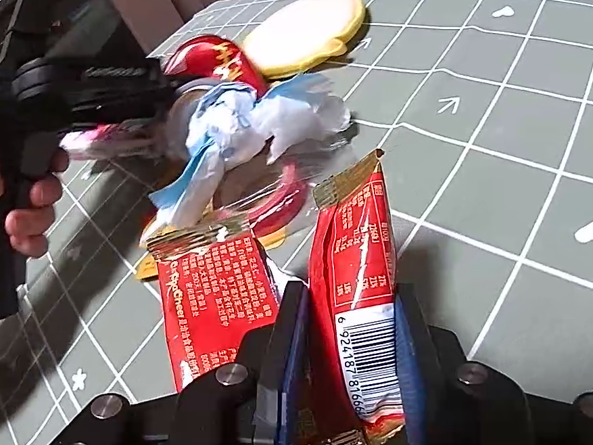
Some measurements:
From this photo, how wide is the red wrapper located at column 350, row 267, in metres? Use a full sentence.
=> The real width of the red wrapper located at column 350, row 267 is roughly 0.022 m.
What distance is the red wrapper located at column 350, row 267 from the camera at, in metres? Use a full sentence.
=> The red wrapper located at column 350, row 267 lies at roughly 0.110 m from the camera.
